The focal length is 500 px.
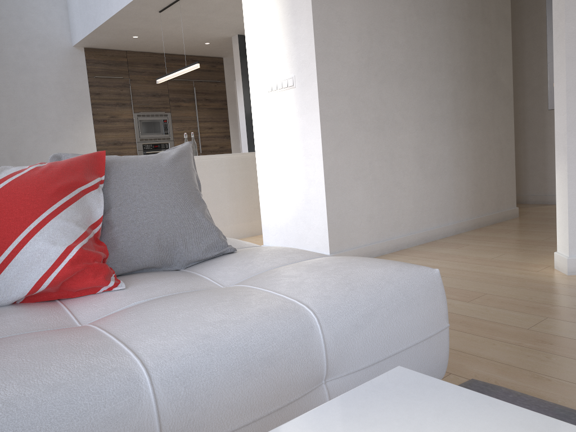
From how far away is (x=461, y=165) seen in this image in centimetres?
428

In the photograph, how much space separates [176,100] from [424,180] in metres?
4.98

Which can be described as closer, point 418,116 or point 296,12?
point 296,12

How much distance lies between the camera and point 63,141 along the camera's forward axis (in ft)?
22.2

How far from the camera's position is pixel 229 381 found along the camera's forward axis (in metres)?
0.99

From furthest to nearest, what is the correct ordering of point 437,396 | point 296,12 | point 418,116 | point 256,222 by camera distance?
1. point 256,222
2. point 418,116
3. point 296,12
4. point 437,396

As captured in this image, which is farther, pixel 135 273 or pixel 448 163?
pixel 448 163

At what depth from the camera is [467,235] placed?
4.14 meters

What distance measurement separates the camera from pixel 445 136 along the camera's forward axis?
162 inches

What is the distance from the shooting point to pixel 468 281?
277cm

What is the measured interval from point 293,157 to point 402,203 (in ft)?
3.09

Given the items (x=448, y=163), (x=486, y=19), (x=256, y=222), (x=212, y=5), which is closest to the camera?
(x=448, y=163)

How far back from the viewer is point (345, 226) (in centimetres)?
342

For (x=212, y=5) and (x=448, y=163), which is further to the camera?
(x=212, y=5)

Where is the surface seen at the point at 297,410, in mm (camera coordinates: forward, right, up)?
(1100, 20, -430)

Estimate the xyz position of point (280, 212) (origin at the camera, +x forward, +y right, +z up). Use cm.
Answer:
(369, -6, 2)

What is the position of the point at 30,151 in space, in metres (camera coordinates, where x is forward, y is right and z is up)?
(6.51, -3.36, 0.85)

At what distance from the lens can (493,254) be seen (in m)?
3.39

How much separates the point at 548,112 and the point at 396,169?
2.89 meters

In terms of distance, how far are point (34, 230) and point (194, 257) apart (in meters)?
0.51

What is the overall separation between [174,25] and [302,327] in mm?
5867

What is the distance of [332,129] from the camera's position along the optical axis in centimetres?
331

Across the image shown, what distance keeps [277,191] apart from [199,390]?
2792 millimetres
